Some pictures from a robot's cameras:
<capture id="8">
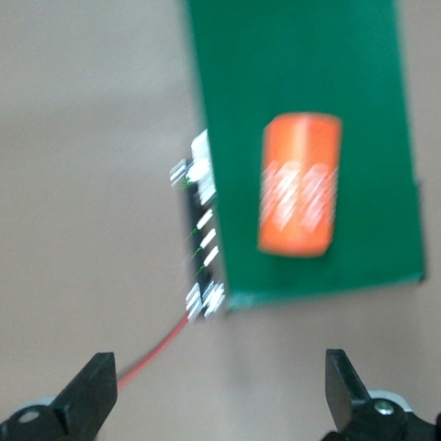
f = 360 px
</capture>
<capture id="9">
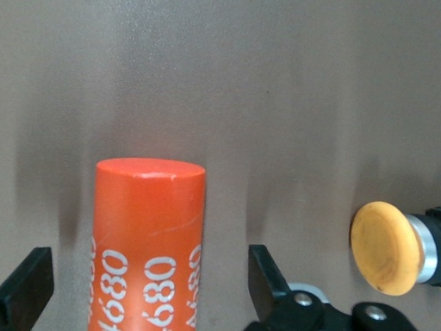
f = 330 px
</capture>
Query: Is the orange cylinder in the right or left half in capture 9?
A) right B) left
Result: B
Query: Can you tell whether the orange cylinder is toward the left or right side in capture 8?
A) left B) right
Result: B
